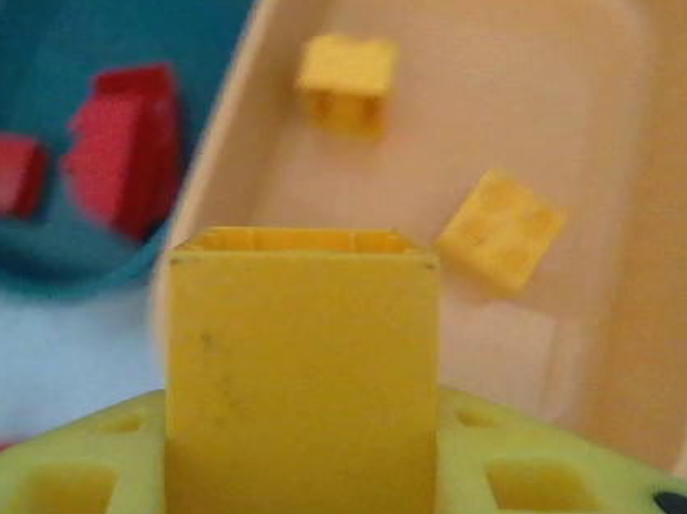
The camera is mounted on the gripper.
<question>Grasp planning: width of the yellow lego at (502, 230)? Tell me briefly.</question>
<answer>The yellow lego at (502, 230) has a width of 31 mm.</answer>
<question>What's the distance to the yellow lego at (502, 230) from the camera position? Use a full sentence.</question>
<answer>Relative to the camera, the yellow lego at (502, 230) sits at a depth of 220 mm.</answer>
<question>Tell me the distance between the yellow lego at (502, 230) and the yellow brick at (301, 398). Use a full sentence.</question>
<answer>The 3D distance between the yellow lego at (502, 230) and the yellow brick at (301, 398) comes to 165 mm.</answer>
<question>Find the depth of the yellow brick at (301, 398). Use a full sentence.</question>
<answer>From the look of it, the yellow brick at (301, 398) is 71 mm from the camera.</answer>
